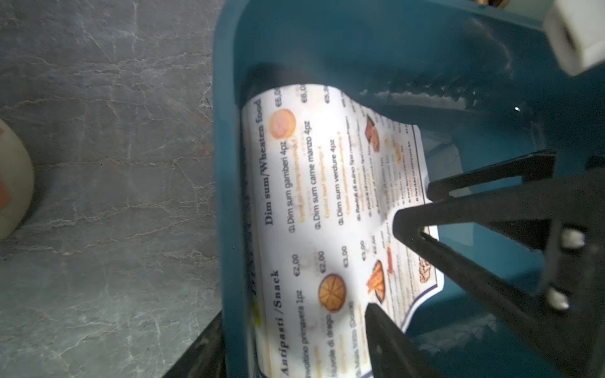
**Question:** down or up in the image to bring the gripper closer to the teal bin at (452,66)?
**Answer:** Up

**Question:** Horizontally in the frame, is the teal bin at (452,66) to the right or left of the hand?
**Answer:** Right

**Question:** Would a 5 cm forward shift leave the gripper's fingertips beyond the teal bin at (452,66)? (yes/no)
**Answer:** No

